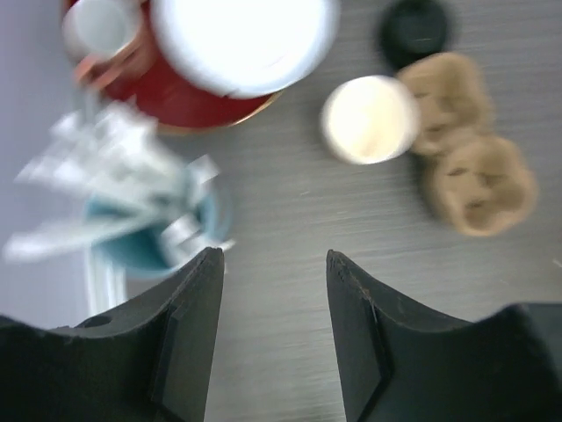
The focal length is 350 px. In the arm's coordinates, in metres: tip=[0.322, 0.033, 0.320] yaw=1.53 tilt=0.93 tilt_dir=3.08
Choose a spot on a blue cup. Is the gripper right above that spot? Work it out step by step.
Blue cup: at (137, 252)
Going straight down, the gripper lands at: (270, 238)
Gap right in the image ~ -0.125 m
Gap up in the image ~ -0.010 m
Image right, in the arm's axes = (cos(yaw), sin(yaw)) = (cos(1.53), sin(1.53)) = (0.041, 0.999)
Image up, in the arm's axes = (-sin(yaw), cos(yaw)) = (-0.999, 0.041)
Move = gap right * image right + gap up * image up = -0.125 * (0.041, 0.999) + (-0.010) * (-0.999, 0.041) = (0.005, -0.125) m
Target = tip + move = (0.322, 0.033) + (0.005, -0.125) = (0.327, -0.092) m
Length of the move = sqrt(0.005**2 + (-0.125)**2) = 0.125 m
Lined up (within 0.02 m)? 0.125 >= 0.02, so no
